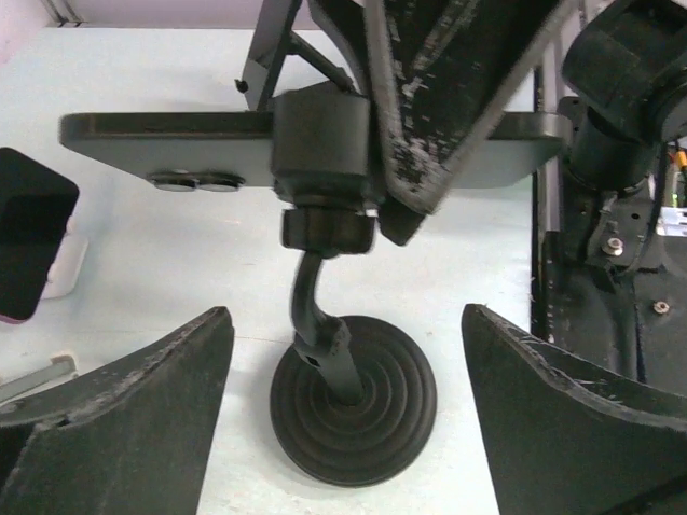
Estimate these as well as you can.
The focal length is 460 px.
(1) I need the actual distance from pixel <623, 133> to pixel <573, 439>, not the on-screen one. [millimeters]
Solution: roughly 313 millimeters
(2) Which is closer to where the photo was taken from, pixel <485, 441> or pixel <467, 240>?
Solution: pixel <485, 441>
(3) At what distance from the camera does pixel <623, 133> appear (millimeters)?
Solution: roughly 317 millimeters
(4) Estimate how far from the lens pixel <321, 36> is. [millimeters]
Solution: roughly 594 millimeters
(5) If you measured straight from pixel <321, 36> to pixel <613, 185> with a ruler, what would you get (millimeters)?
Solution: roughly 403 millimeters
